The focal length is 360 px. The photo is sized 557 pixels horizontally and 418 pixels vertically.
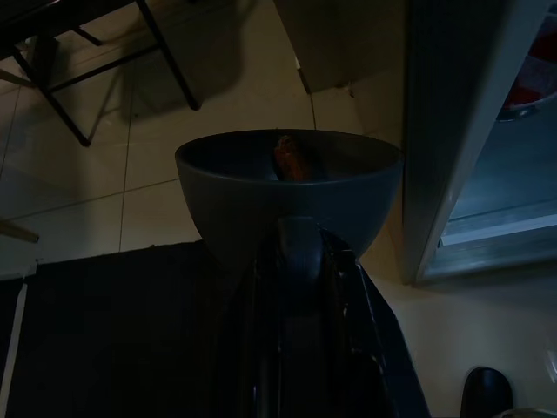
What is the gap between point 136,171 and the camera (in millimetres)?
919

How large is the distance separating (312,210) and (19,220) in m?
1.19

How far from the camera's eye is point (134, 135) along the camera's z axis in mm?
961

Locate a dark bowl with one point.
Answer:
(287, 187)

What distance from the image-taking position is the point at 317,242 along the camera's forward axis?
0.09m

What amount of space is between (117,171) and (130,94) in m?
0.25

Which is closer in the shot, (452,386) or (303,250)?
(303,250)

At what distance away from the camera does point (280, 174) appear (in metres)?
0.23

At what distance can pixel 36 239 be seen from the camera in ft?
3.14

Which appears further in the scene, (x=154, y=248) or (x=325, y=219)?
(x=154, y=248)

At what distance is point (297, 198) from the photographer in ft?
0.35

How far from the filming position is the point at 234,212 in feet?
0.38

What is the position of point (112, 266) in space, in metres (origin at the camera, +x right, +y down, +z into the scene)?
(-0.419, 0.151, 0.845)

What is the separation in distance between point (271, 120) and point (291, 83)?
0.11m

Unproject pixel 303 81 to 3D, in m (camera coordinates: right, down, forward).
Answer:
(0.042, -0.281, 0.798)

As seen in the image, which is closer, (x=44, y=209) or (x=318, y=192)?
(x=318, y=192)

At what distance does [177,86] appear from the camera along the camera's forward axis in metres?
0.97

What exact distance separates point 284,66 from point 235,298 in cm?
87.3
